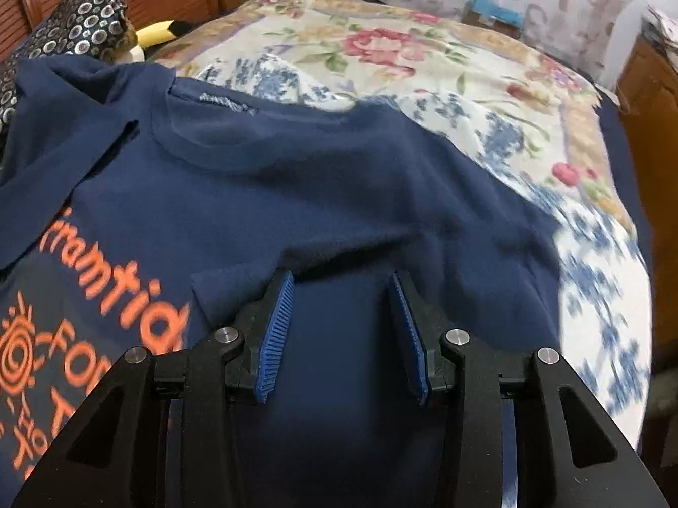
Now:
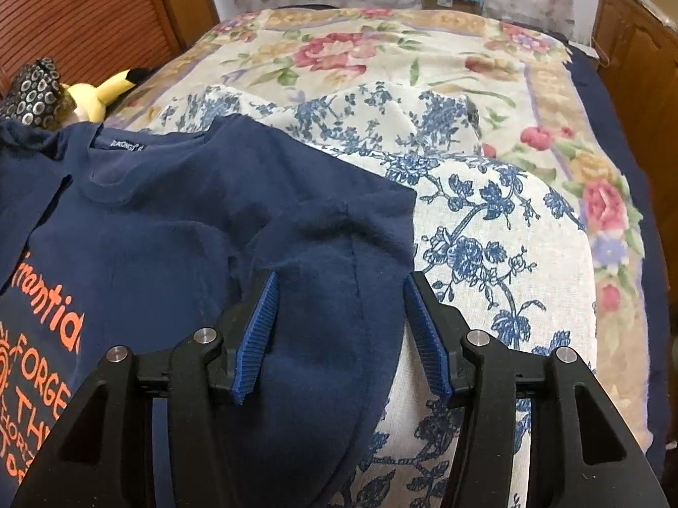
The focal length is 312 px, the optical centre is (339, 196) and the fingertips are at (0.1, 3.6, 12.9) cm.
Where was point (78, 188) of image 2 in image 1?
[154, 140]
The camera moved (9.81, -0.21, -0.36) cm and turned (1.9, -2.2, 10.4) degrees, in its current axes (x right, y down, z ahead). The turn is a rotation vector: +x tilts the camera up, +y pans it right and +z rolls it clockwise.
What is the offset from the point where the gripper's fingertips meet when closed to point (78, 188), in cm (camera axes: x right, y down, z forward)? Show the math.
Same point in image 1: (154, 140)
Lens distortion: too large to triangulate
Depth by eye ≈ 19.7 cm
Right of the camera ≈ -22.3 cm
Down from the camera ≈ -0.7 cm
From the fingertips = (right, down, depth) − fingertips = (-22.3, -0.7, 19.7) − (0.1, 3.6, 12.9) = (-22.4, -4.3, 6.8) cm
If I closed now, would that point be between the fingertips? no
